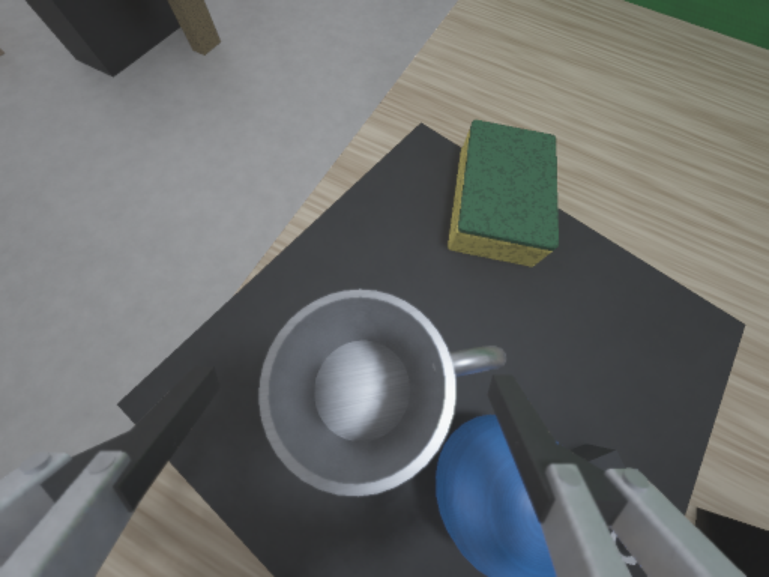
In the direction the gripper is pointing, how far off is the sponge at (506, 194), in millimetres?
Around 139 mm to go.
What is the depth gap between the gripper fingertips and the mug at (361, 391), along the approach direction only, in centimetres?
About 5.8 cm, forward only.
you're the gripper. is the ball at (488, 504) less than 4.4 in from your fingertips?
yes
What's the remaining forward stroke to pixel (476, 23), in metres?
Estimated 0.355 m.
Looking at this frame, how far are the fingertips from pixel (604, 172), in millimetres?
About 299 mm from pixel (604, 172).
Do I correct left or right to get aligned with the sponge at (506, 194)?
Right for the sponge at (506, 194).
